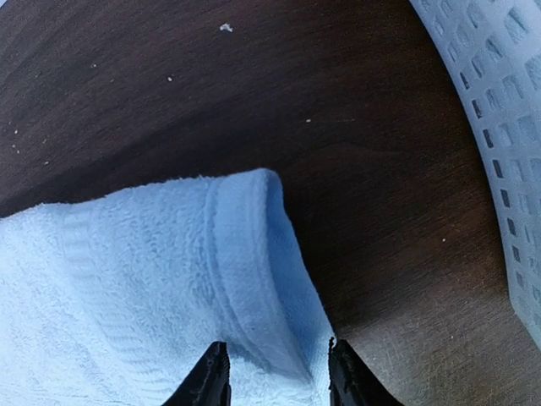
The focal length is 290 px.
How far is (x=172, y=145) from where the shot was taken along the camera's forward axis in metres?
0.108

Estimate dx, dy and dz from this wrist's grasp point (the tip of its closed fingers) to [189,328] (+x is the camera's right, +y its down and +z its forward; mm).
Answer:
(-32, -9, 0)

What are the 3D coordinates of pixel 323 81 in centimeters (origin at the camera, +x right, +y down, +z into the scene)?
(1.9, -4.6, 10.2)

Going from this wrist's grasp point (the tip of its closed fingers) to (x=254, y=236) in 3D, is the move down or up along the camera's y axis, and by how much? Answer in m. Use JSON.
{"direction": "up", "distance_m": 0.044}

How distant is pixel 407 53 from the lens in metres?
0.098

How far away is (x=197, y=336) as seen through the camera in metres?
0.092

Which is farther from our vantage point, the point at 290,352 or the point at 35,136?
the point at 35,136

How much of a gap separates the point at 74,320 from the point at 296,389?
105 millimetres

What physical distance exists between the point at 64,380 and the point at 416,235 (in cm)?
19.5

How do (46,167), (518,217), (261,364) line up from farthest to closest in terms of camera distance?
(46,167) > (261,364) > (518,217)

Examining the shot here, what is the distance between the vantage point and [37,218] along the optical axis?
10.4cm

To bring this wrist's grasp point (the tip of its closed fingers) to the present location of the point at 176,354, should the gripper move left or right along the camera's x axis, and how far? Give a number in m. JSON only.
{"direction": "left", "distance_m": 0.040}

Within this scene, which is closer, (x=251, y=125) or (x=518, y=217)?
(x=518, y=217)

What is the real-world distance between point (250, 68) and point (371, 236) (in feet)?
0.261

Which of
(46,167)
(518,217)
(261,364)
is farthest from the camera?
(46,167)

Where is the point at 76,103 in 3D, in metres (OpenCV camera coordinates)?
(-0.098, -0.048, 0.113)

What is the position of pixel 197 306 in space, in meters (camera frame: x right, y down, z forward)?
(-0.026, 0.035, 0.089)

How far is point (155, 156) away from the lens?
109 mm

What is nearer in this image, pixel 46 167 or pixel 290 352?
pixel 290 352

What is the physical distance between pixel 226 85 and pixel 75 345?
144mm

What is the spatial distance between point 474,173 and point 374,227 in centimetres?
4.9

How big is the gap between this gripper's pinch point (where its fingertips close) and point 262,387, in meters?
0.018

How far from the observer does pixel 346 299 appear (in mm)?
103

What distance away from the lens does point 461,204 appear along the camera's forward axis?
0.321 ft

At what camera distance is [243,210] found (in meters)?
0.084

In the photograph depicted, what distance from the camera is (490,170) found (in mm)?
82

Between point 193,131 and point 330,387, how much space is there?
111 mm
